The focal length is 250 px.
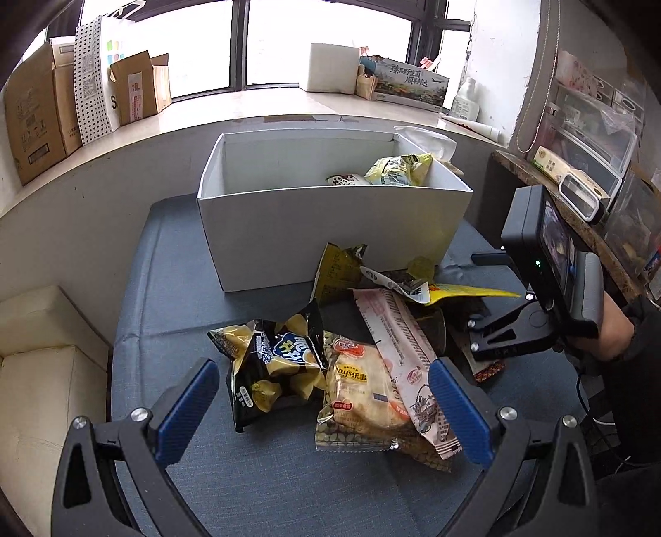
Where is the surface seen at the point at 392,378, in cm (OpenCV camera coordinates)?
(5.1, 7.2, 18.4)

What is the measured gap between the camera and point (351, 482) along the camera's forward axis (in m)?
0.161

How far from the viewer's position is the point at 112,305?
0.520 m

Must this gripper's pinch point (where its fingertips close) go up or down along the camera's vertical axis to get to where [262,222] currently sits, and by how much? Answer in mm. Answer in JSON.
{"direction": "up", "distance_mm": 91}

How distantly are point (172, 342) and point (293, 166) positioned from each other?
0.309 meters

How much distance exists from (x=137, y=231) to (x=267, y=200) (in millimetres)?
408

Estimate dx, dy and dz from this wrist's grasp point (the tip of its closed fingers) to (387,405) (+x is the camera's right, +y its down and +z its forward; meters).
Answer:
(0.042, 0.047, 0.028)

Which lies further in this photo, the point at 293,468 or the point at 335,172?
the point at 335,172

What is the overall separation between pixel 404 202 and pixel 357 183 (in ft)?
0.483

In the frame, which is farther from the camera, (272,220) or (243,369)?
(272,220)

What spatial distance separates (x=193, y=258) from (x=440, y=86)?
0.932m

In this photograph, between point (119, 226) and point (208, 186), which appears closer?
point (208, 186)

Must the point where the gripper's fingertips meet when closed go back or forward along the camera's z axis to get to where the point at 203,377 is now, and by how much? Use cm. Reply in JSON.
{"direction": "back", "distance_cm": 3.9}

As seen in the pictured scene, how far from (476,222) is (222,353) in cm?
86.2

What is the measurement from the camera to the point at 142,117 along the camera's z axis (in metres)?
0.447

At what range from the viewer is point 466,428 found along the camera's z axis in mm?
70

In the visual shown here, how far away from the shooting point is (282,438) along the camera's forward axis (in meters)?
0.181

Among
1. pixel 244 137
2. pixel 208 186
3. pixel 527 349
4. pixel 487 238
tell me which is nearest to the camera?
pixel 527 349

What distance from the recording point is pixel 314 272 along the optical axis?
28.0 centimetres

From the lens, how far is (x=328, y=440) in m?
0.142

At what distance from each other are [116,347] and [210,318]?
12.5cm

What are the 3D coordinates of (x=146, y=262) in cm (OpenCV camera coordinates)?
(-25.1, -3.4, 28.8)

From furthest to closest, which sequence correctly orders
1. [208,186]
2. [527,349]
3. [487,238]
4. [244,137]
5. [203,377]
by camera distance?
1. [487,238]
2. [244,137]
3. [208,186]
4. [527,349]
5. [203,377]

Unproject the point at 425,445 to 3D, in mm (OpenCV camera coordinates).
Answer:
(76, 123, 158)

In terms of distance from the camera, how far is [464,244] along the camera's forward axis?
0.374 metres

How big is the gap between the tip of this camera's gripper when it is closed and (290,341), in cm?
8.8

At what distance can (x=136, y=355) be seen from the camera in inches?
8.06
